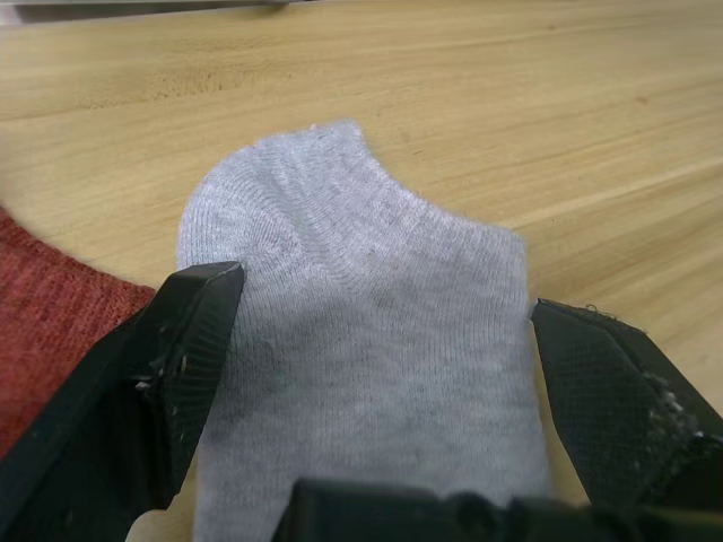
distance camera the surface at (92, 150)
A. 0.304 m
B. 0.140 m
B
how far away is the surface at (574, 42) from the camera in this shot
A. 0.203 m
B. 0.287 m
A
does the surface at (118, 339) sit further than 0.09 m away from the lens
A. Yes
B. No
B
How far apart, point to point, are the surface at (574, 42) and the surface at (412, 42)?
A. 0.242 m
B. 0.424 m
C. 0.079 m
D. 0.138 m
C
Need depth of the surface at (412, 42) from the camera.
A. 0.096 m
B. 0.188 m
B
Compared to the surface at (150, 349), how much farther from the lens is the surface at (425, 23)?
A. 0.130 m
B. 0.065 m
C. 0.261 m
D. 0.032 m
A
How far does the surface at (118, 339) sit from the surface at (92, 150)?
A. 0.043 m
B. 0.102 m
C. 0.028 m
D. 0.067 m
B
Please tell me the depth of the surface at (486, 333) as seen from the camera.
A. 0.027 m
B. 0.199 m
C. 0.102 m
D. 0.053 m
C
